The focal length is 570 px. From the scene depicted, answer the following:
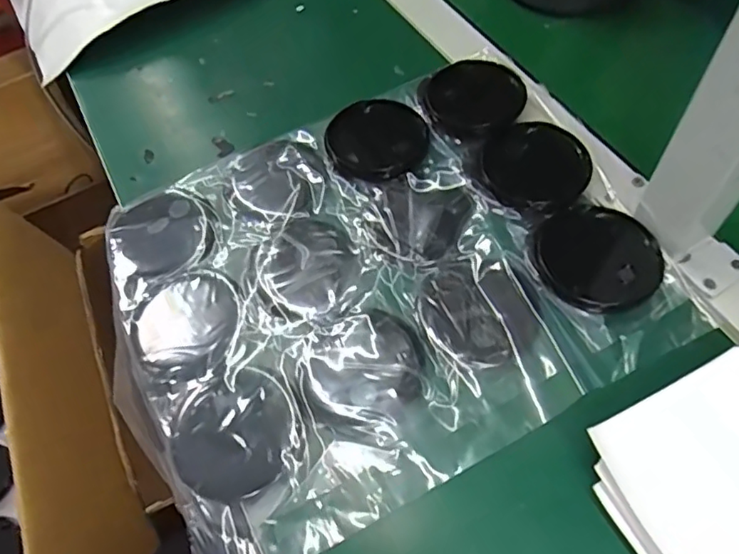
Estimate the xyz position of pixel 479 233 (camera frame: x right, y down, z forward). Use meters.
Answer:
(0.074, -0.029, 0.379)

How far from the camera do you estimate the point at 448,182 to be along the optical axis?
403 mm

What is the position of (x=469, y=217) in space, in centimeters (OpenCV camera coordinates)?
(6.8, -4.1, 38.8)

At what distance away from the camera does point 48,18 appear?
56.2cm

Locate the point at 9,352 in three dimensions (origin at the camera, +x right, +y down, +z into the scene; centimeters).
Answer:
(-39.1, 8.2, 61.8)

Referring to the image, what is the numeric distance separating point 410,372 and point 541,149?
7.59 inches

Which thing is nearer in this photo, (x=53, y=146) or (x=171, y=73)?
(x=171, y=73)

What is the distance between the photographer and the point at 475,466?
0.31 meters

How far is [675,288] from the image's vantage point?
0.35m

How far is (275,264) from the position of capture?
0.38 metres

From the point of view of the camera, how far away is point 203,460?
1.054ft

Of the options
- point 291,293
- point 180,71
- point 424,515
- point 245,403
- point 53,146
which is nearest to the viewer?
point 424,515

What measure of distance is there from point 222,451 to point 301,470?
0.05m

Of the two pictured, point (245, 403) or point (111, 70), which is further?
point (111, 70)

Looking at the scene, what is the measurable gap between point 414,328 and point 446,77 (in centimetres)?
22.2

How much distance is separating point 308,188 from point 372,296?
0.10 metres

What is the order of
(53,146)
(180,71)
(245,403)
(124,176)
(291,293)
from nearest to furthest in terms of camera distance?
(245,403) < (291,293) < (124,176) < (180,71) < (53,146)

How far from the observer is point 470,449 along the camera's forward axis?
316 millimetres

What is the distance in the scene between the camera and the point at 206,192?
1.383ft

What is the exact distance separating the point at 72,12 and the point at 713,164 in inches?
22.50

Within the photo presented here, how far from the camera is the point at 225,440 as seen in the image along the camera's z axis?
1.068ft

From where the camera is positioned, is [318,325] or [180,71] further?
[180,71]

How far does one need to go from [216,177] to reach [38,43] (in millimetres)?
317
